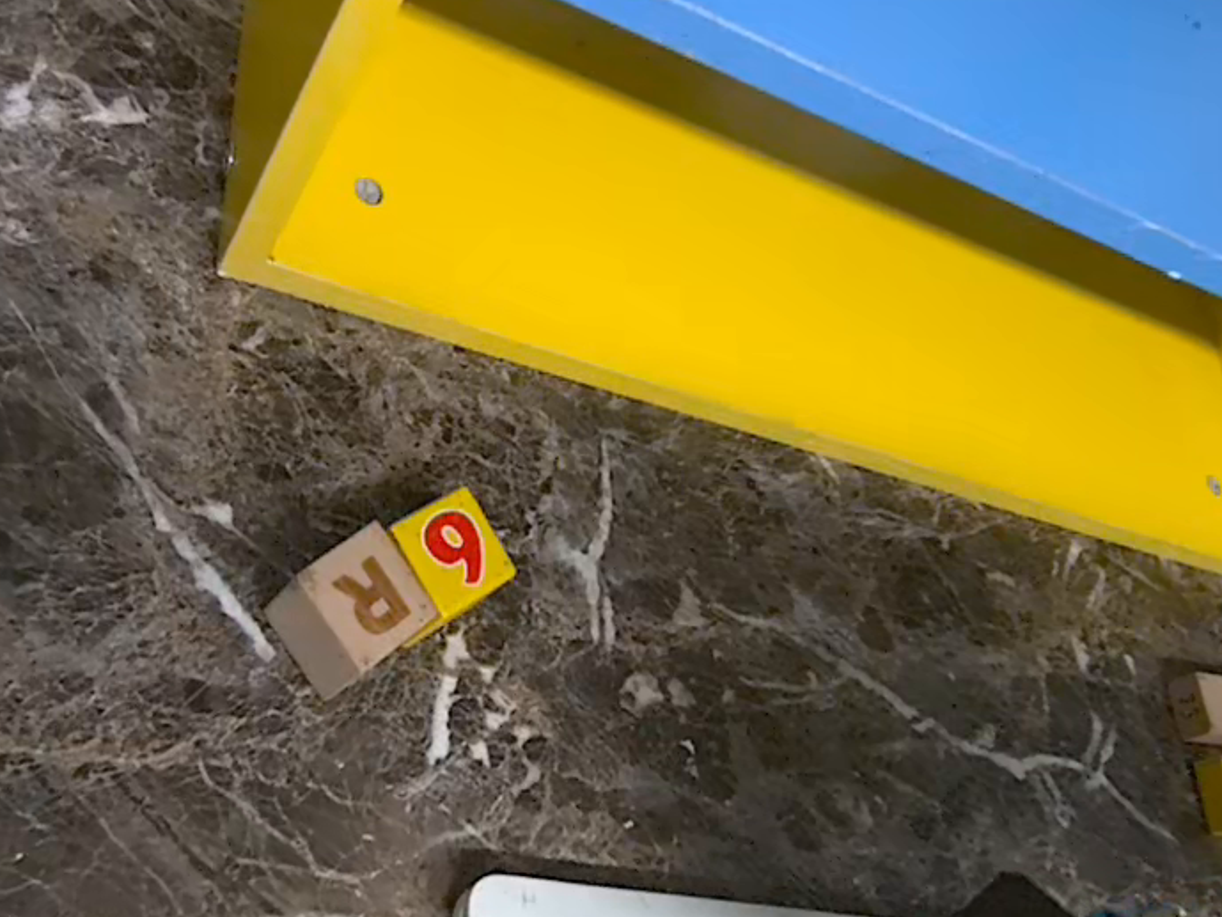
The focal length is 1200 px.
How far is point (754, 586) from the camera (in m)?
0.419
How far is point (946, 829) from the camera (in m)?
0.423
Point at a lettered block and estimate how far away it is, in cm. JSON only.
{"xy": [352, 607], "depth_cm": 31.2}
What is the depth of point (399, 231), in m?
0.385
